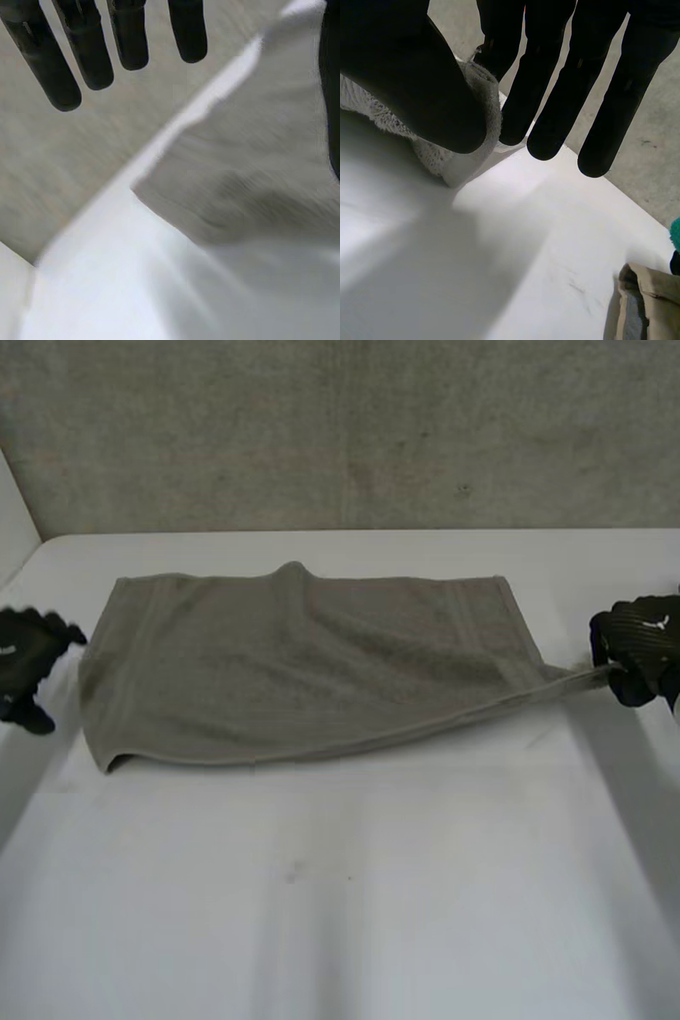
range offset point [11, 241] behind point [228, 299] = 15.1 inches
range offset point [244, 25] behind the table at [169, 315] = 16.4 inches
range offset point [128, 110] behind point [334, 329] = 18.2 inches
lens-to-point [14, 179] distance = 22.6 inches
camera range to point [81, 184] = 23.9 inches
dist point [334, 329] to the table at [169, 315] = 4.5 inches
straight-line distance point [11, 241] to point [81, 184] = 5.6 inches
